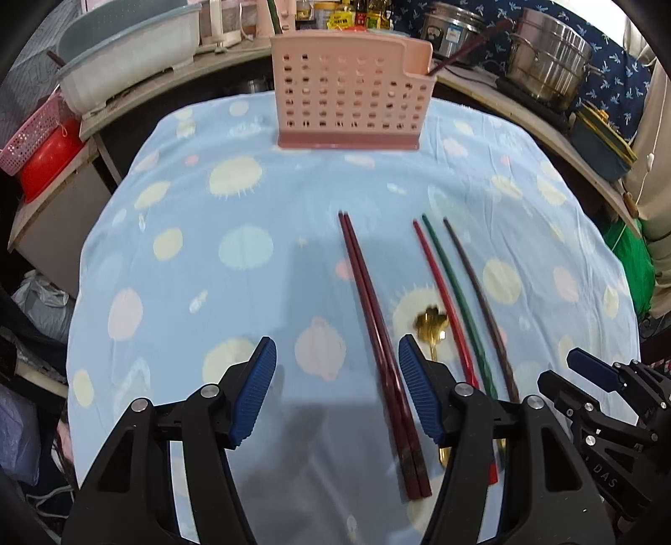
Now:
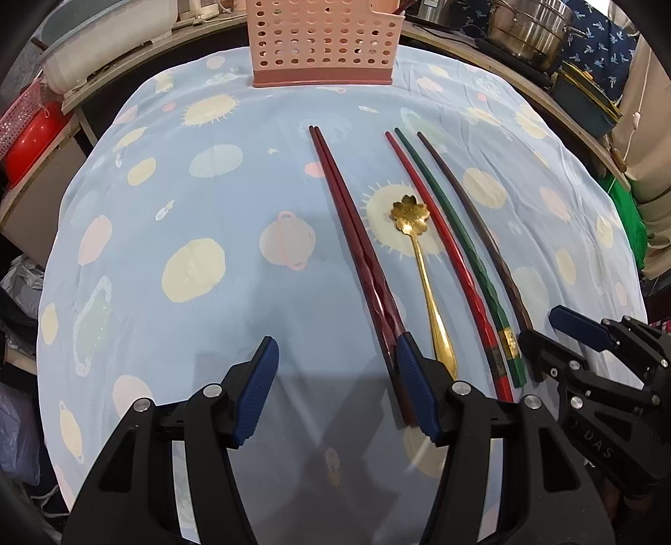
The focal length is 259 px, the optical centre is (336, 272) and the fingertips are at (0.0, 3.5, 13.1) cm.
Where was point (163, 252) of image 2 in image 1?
[200, 347]
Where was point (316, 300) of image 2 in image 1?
[344, 407]
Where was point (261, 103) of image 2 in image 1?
[288, 174]
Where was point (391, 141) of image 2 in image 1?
[418, 232]
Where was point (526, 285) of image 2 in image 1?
[526, 381]
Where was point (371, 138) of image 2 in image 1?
[399, 229]
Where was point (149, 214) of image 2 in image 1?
[180, 301]
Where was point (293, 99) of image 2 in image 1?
[321, 173]
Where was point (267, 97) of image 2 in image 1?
[294, 169]
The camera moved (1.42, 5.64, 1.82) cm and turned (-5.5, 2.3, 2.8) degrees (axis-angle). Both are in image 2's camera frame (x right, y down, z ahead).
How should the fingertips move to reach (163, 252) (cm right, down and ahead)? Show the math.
Same point in image 1: (200, 347)
Lens distortion: too large to triangulate
Depth ≈ 14.6 cm
Right of the camera ≈ -11.6 cm
Down from the camera ≈ -1.3 cm
From the fingertips = (right, down, depth) − fingertips = (-11.6, -1.3, 14.6) − (0.0, 3.5, 13.1) = (-11.6, -4.8, 1.5) cm
Between the fingers? no
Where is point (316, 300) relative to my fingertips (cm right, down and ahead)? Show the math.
Same point in image 1: (344, 407)
Lens distortion: too large to triangulate
Depth ≈ 14.0 cm
Right of the camera = (x − centre x) × depth / focal length = (316 − 336) × 14.0 / 259 = -1.1 cm
Down from the camera = (y − centre y) × depth / focal length = (300 − 272) × 14.0 / 259 = 1.5 cm
From the fingertips = (right, down, depth) − fingertips = (-1.1, 1.5, 14.0) − (0.0, 3.5, 13.1) = (-1.1, -2.0, 0.9) cm
Between the fingers? maybe
